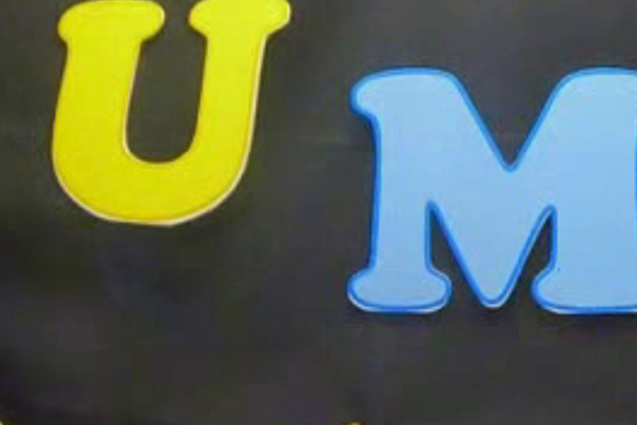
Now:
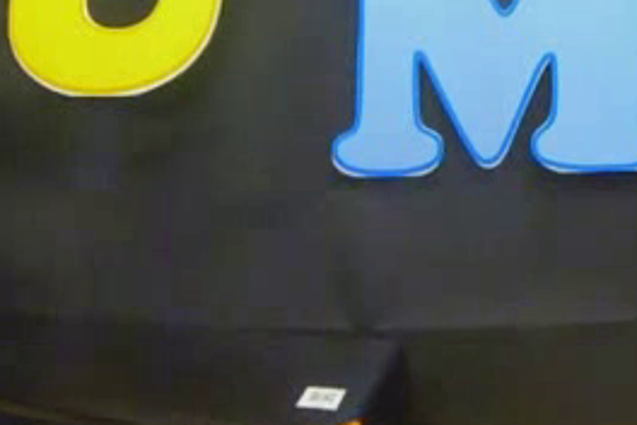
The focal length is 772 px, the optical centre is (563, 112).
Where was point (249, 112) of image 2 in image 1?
[274, 248]
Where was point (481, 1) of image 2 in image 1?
[488, 157]
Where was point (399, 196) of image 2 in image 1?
[409, 330]
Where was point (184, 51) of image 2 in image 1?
[215, 190]
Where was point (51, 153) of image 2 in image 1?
[88, 267]
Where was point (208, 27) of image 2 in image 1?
[238, 170]
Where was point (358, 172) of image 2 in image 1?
[372, 307]
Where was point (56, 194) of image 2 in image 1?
[92, 307]
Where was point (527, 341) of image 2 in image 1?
out of view
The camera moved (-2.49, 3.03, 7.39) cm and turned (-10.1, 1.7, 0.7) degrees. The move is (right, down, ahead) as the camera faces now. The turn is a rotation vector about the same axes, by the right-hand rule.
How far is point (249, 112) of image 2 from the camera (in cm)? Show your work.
Same point in image 1: (274, 248)
Lens distortion: too large to triangulate
Estimated depth ≈ 72.6 cm
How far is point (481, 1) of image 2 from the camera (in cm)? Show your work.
Same point in image 1: (488, 157)
Lens distortion: too large to triangulate
Estimated depth ≈ 73.5 cm
